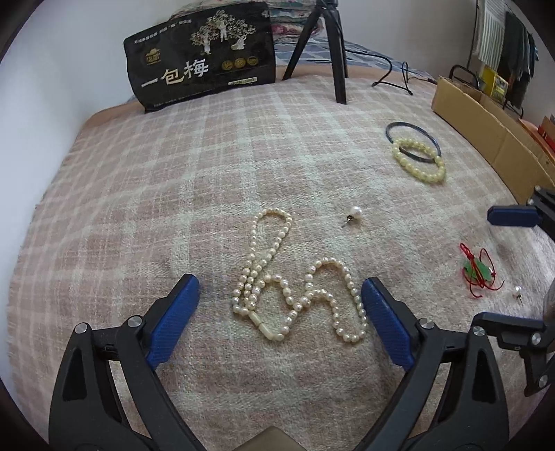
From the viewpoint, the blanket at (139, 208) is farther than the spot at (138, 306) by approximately 1.8 inches.
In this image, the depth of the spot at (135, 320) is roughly 2.5 inches.
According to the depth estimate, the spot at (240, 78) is 11.1 inches from the camera.
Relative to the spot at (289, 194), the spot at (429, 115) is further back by 3.6 inches.
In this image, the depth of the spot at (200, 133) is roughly 8.3 inches.
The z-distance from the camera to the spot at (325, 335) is 3.7 inches.
